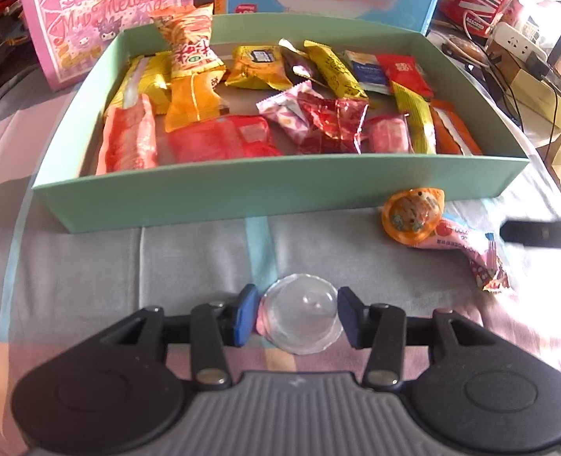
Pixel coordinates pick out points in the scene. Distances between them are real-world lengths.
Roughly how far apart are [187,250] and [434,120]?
0.795 feet

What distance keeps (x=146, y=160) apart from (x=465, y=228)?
0.791 ft

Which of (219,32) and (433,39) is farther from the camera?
(433,39)

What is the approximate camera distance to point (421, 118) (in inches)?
8.37

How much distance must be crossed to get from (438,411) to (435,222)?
0.16 meters

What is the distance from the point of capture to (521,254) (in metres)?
0.20

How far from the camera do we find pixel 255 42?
11.43 inches

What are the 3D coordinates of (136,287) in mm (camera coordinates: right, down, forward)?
(-91, 38, 166)

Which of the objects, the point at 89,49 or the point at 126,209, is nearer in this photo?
the point at 126,209

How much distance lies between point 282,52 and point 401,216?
0.21m

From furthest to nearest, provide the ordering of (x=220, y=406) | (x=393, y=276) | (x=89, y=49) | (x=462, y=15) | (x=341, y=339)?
(x=462, y=15) → (x=89, y=49) → (x=393, y=276) → (x=341, y=339) → (x=220, y=406)

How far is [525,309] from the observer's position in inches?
6.69

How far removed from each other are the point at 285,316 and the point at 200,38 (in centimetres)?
25.9

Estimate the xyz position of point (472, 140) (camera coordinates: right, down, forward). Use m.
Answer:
(0.186, -0.085, 0.229)

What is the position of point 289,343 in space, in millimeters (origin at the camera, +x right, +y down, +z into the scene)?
(4, 59, 142)

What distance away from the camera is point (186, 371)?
14.2 cm

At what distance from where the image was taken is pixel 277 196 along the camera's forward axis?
178mm

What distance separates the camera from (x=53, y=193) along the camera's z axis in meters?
0.14

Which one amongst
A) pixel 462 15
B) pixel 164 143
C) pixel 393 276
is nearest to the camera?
pixel 393 276

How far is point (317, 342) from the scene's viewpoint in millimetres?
142

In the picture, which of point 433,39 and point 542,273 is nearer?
point 542,273

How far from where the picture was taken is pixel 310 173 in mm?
162

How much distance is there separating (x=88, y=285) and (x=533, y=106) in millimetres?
813
